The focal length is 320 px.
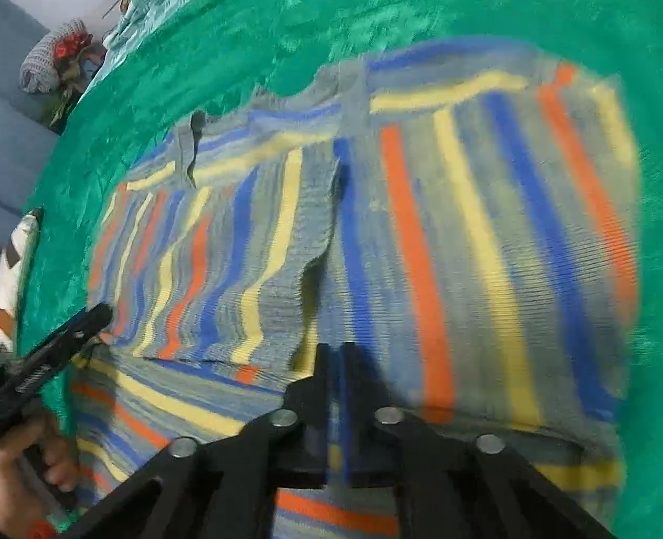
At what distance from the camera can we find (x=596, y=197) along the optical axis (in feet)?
0.256

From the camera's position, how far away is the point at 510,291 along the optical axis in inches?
3.39

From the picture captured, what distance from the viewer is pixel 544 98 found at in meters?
0.093

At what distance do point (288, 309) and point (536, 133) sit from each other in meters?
0.115

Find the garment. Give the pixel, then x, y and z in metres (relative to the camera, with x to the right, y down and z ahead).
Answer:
[432, 235], at (0.034, -0.011, 0.103)

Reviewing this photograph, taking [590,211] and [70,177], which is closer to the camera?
[590,211]

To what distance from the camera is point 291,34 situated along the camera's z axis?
0.654 feet

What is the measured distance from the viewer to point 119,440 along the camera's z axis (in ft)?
0.502

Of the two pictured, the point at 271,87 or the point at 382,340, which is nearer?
the point at 382,340

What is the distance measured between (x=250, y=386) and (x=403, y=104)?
0.134 meters

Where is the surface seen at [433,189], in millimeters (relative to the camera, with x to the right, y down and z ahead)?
(36, -28, 108)

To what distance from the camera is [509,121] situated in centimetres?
9.9

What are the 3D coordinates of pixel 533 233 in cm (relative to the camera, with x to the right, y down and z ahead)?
(6.3, -1.1, 8.6)

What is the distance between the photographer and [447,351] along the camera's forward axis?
0.092 m

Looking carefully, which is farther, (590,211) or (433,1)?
(433,1)

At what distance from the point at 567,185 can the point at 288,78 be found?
0.172m

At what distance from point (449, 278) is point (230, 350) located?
92 mm

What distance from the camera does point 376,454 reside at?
69 mm
